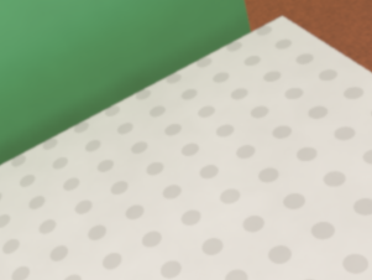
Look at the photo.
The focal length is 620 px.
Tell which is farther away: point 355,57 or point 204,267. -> Point 355,57
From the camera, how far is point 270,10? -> 77.1 inches
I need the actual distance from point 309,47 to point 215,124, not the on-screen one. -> 5.0 inches
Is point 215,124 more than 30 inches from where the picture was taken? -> No
